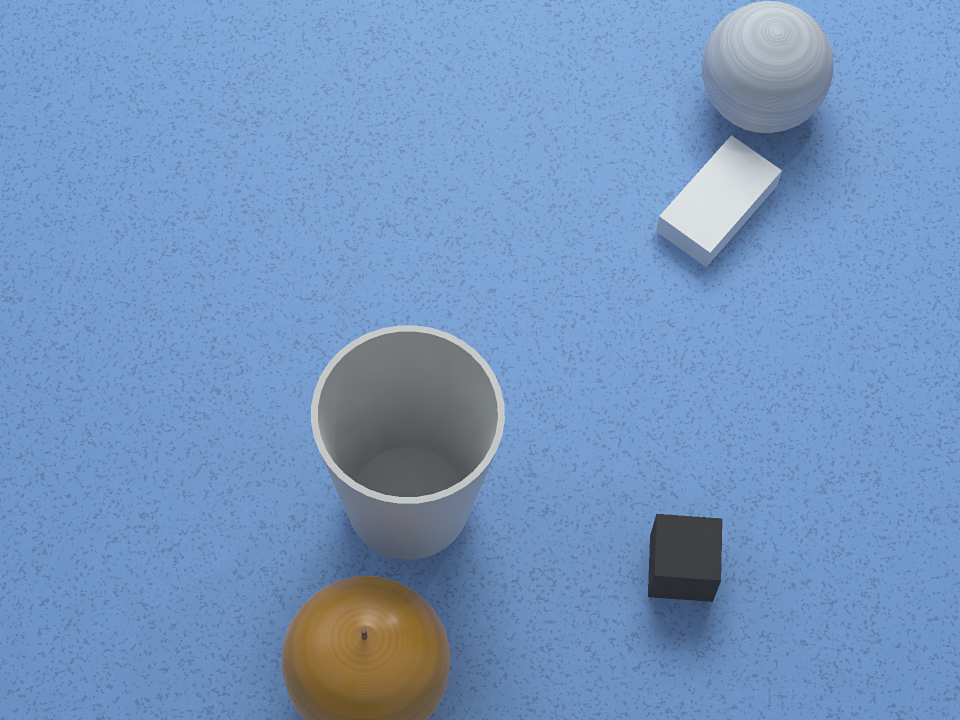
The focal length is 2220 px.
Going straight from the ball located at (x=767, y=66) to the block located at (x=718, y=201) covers three inches.
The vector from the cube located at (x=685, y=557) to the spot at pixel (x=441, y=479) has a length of five inches.
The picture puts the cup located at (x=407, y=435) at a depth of forty-two inches.
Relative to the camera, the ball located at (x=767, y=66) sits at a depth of forty-three inches.
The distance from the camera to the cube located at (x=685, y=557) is forty inches.
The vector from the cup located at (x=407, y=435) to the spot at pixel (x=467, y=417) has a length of two inches.
